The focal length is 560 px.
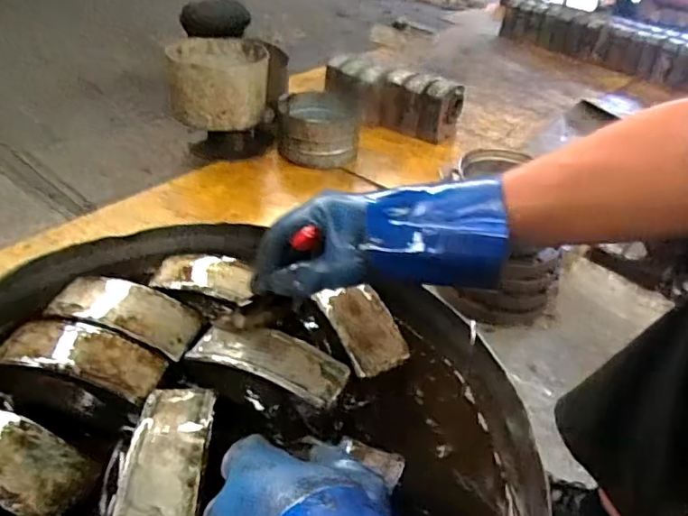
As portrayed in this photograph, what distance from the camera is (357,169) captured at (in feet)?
5.743

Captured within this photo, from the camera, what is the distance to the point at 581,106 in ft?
7.111

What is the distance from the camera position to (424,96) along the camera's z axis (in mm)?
1905

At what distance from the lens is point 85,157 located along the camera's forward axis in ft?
5.502

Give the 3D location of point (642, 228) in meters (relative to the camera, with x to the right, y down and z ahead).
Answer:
(0.213, -0.021, 0.397)

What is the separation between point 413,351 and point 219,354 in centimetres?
22.5

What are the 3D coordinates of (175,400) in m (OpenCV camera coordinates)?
(-0.152, 0.129, 0.503)

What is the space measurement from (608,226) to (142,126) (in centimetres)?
177.7

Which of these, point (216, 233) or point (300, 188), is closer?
point (216, 233)

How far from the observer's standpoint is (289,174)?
167.4 cm

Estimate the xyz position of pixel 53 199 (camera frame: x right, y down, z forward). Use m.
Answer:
(-0.781, -0.157, 1.497)

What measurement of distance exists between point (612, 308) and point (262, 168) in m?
1.038

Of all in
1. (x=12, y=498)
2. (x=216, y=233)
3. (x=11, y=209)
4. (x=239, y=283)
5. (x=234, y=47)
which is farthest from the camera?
(x=234, y=47)

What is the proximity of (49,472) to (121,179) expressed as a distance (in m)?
1.341

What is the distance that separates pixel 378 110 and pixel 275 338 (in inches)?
60.87

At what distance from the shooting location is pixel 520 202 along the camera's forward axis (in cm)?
40.8

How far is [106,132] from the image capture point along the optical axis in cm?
180.9

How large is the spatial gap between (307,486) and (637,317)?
117.5cm

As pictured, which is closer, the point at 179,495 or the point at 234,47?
the point at 179,495

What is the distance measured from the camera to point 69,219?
1.441 m

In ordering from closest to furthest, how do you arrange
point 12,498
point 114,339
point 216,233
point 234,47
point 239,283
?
point 12,498
point 114,339
point 239,283
point 216,233
point 234,47

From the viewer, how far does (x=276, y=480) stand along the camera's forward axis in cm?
25.1

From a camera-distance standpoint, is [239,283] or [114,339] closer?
[114,339]
